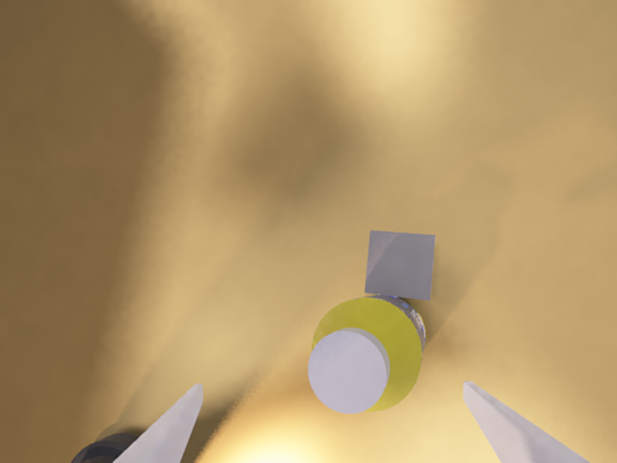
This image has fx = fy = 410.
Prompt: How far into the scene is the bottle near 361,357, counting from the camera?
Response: approx. 15.4 centimetres

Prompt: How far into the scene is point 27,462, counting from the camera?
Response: approx. 35.9 centimetres

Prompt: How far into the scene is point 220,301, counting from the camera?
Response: approx. 32.4 centimetres

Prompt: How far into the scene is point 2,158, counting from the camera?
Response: approx. 41.3 centimetres

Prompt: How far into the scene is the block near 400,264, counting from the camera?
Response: approx. 25.0 centimetres

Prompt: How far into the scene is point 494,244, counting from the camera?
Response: approx. 27.2 centimetres

